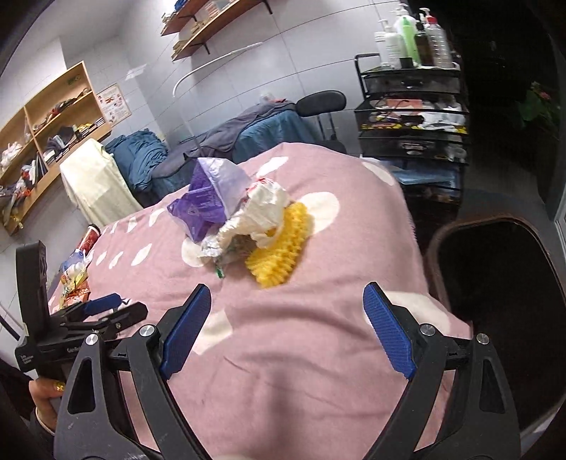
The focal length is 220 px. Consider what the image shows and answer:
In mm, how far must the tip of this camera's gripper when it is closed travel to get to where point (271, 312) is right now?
52

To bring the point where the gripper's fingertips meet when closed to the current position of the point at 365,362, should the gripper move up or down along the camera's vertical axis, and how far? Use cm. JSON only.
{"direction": "down", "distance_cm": 4.9}

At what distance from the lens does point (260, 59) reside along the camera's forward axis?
3.717 ft

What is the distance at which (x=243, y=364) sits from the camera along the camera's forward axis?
14.0 cm

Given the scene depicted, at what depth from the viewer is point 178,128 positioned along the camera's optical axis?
7.261ft

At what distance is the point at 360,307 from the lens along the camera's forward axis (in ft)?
0.45

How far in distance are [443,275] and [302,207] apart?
0.18m

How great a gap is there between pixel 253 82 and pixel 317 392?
1.68 metres

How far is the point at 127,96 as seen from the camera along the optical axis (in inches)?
77.09

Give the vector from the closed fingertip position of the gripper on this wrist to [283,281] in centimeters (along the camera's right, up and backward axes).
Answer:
(-0.5, -1.4, -7.5)

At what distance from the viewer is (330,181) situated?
28.5 centimetres

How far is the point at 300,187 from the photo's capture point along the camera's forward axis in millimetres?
295

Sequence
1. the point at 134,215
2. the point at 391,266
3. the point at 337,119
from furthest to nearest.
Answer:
the point at 337,119, the point at 134,215, the point at 391,266

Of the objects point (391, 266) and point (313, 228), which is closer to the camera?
point (391, 266)

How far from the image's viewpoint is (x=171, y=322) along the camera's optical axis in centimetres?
7.7

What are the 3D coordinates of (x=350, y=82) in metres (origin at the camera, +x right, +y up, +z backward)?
(0.349, 0.813, -0.977)

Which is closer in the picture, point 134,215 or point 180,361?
point 180,361

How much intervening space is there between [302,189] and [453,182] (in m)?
0.56

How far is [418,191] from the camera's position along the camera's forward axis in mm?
565

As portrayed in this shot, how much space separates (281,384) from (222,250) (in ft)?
0.63

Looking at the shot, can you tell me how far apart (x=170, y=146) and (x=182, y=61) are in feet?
4.64

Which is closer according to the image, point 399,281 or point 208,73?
point 399,281

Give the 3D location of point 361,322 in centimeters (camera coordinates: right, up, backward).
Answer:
(4.9, -6.2, -13.0)

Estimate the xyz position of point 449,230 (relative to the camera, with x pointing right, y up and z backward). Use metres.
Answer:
(0.218, -0.003, -0.233)

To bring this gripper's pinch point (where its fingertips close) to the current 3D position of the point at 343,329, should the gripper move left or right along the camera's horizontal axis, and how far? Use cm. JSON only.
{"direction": "right", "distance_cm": 3.7}

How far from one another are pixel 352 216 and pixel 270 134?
0.92m

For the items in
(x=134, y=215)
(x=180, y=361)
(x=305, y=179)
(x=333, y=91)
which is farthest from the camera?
(x=333, y=91)
